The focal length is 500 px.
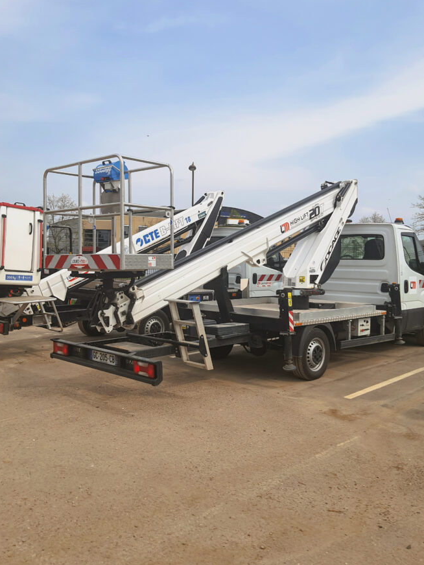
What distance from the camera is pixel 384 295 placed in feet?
29.8

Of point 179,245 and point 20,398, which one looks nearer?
point 20,398

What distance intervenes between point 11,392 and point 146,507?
374 cm

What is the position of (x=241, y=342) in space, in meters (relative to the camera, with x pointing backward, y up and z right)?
(-7.31, -0.86, 0.43)

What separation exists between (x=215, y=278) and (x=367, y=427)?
9.52 feet

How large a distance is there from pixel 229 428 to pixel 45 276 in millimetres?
5810

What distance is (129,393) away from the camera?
21.9ft

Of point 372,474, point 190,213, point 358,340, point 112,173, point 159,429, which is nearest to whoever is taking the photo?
point 372,474

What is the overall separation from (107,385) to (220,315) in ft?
6.27

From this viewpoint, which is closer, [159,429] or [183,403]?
[159,429]

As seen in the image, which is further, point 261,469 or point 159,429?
point 159,429

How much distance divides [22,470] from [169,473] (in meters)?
1.23

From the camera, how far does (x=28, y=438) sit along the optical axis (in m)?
4.96

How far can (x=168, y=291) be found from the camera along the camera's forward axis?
258 inches

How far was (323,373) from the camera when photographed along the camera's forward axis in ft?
24.9

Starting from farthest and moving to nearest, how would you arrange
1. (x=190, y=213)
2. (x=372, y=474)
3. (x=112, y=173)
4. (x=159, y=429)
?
(x=190, y=213) > (x=112, y=173) > (x=159, y=429) > (x=372, y=474)

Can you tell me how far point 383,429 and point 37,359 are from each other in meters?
6.04

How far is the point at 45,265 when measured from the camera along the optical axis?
6.62 meters

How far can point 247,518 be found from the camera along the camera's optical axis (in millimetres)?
3512

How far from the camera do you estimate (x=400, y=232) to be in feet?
30.4

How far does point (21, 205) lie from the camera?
8582mm

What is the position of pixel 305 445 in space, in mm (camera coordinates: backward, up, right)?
(-4830, -1544, 888)

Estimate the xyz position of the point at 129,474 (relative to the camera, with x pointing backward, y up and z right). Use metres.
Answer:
(-4.16, -1.57, -0.68)
